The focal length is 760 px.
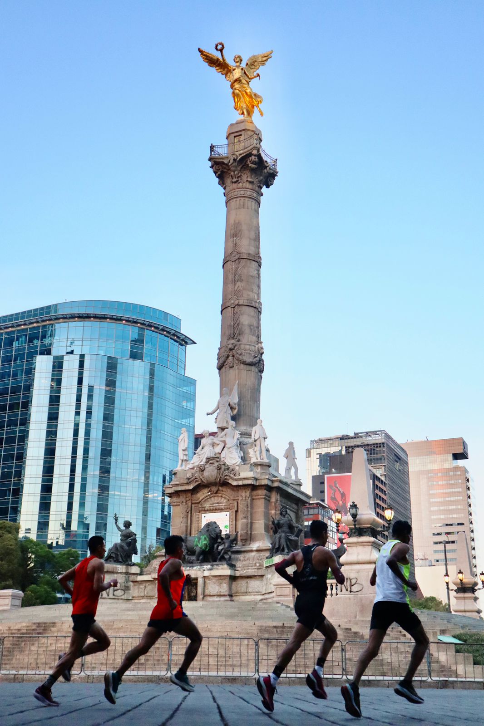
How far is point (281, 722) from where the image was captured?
5.90 metres

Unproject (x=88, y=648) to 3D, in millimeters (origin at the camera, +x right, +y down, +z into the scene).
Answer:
(-1678, 3115, 8344)

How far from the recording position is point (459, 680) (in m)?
14.2

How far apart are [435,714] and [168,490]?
30.0 meters

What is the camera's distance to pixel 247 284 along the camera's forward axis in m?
39.1

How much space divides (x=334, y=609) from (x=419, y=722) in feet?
49.7

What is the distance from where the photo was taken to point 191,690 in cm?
837

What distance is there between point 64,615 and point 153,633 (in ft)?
65.1

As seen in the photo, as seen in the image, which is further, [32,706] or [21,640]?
[21,640]

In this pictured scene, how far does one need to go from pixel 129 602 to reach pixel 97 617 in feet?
17.3

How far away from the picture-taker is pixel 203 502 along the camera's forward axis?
35.2 meters

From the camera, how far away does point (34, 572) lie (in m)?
60.1

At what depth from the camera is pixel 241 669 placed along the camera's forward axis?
53.0 ft

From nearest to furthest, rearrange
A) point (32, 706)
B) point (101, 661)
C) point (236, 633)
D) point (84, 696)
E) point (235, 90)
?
1. point (32, 706)
2. point (84, 696)
3. point (101, 661)
4. point (236, 633)
5. point (235, 90)

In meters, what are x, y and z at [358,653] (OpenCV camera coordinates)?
(2.56, 6.42, 16.86)

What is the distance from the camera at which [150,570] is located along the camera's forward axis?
34.5m

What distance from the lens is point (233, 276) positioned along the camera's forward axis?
39438 mm

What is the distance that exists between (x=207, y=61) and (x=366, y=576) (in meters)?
33.8

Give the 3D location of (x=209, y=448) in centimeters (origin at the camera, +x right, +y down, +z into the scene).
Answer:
(-152, 398, 3569)

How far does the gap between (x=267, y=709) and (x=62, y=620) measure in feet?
60.2

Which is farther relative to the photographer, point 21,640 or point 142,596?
point 142,596

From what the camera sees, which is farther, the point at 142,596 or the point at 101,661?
the point at 142,596

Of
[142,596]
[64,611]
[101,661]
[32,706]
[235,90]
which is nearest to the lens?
[32,706]
